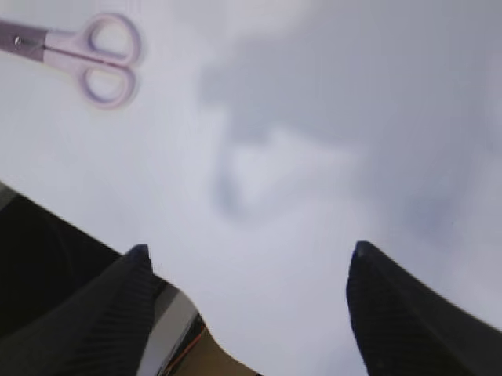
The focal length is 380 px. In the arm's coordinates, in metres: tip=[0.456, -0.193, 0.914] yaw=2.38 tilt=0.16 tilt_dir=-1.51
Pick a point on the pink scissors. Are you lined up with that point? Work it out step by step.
Pink scissors: at (85, 50)
Where the gripper would land: (268, 154)
Gap right in the image ≈ -0.110 m
Gap up in the image ≈ 0.059 m
Image right, in the arm's axes = (cos(yaw), sin(yaw)) = (cos(2.38), sin(2.38)) = (-0.724, 0.690)
Image up, in the arm's axes = (-sin(yaw), cos(yaw)) = (-0.690, -0.724)
Move = gap right × image right + gap up × image up = -0.110 × (-0.724, 0.690) + 0.059 × (-0.690, -0.724) = (0.039, -0.119) m
Goal = tip + move = (0.456, -0.193) + (0.039, -0.119) = (0.495, -0.312) m
Length of the move = √(0.039² + (-0.119)²) = 0.125 m
Lined up (within 0.02 m)? 0.125 ≥ 0.02, so no
